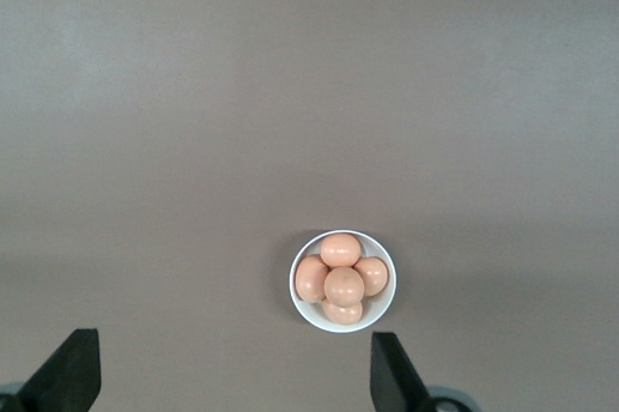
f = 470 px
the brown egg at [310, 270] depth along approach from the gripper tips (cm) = 34.2
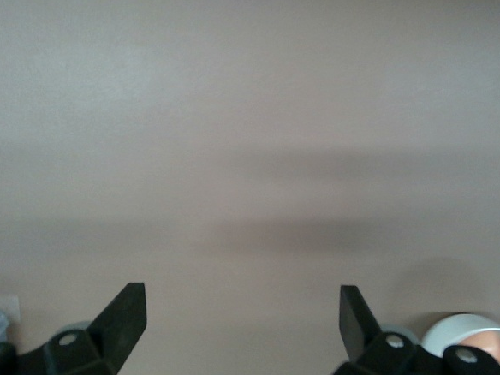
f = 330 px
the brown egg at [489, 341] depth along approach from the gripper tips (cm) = 16.1
